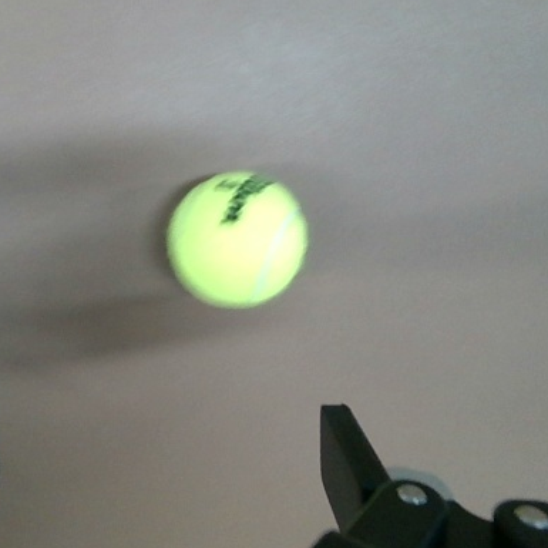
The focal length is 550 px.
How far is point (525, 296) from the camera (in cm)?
32.5
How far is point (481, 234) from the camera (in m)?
0.317
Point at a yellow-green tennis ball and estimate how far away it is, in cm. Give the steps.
Location: (238, 236)
Endpoints: (167, 239), (306, 239)
Size in pixels = 306 − 167 = 139 px
Real size ≈ 6.8 cm
Distance from the camera = focal length × real size ÷ size in pixels = 550 × 6.8 ÷ 139 = 26.9 cm
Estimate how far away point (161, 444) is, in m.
0.332
